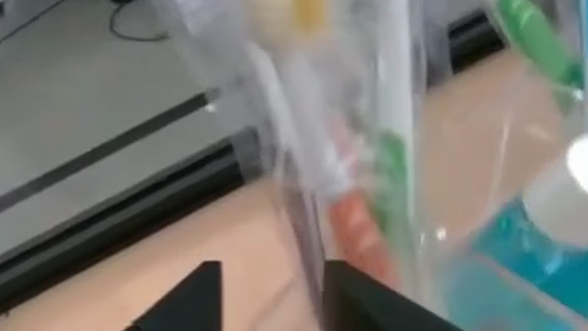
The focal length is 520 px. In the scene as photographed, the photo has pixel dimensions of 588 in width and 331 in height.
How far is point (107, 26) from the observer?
6.921 ft

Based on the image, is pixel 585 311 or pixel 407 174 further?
pixel 585 311

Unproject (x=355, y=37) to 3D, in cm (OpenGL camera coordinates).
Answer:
(1.2, 2.6, -10.8)

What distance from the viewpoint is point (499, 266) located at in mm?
152

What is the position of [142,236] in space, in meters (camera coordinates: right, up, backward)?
(-0.078, -0.036, -0.254)

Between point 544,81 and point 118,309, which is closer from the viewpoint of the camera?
point 544,81

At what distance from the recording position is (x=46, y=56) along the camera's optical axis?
2.04 m

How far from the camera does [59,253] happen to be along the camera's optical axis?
23.8 centimetres

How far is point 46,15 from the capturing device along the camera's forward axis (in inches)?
90.01

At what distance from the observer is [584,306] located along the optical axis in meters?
0.14

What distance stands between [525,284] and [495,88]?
0.17m

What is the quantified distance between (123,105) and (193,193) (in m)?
1.57

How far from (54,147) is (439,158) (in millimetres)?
1628

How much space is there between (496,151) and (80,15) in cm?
232.1

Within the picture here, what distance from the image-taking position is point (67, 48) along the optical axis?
6.726ft

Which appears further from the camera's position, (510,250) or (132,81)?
(132,81)

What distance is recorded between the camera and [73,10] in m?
2.27
